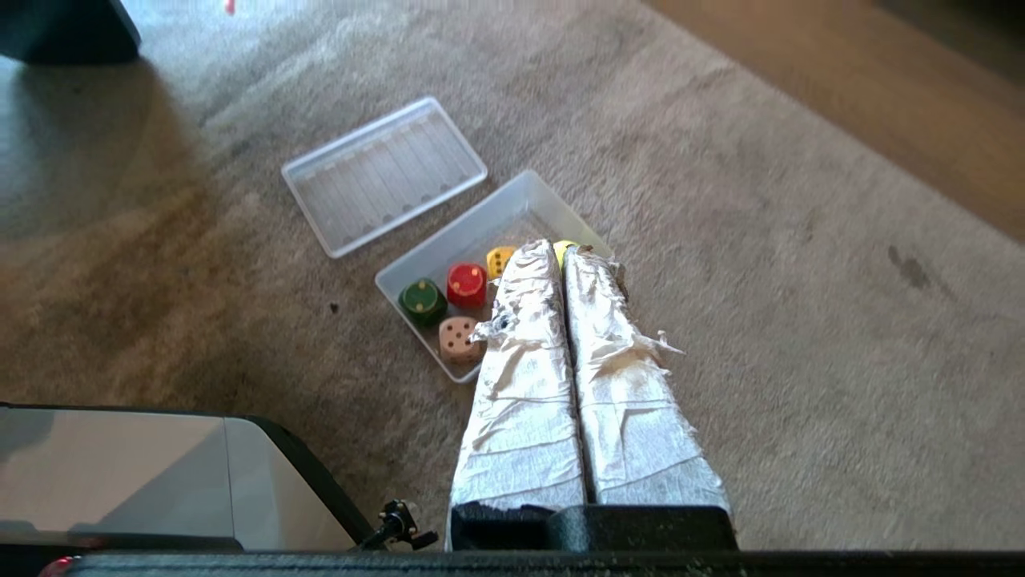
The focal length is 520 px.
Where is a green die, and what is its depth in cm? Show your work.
Location: (421, 299)
Opposite edges: (410, 284), (438, 321)
Apparent span = sqrt((438 - 410)^2 + (321 - 284)^2) = 46 px
Real span ≈ 6.2 cm
Distance from the camera = focal length * real span / apparent span = 520 * 6.2 / 46 = 70.1 cm
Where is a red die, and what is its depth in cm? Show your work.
Location: (468, 277)
Opposite edges: (466, 262), (466, 308)
Apparent span = 308 - 262 = 46 px
Real span ≈ 6.2 cm
Distance from the camera = focal length * real span / apparent span = 520 * 6.2 / 46 = 70.1 cm
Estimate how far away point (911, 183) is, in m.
0.828
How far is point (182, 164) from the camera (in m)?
0.813
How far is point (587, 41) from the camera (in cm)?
92.3
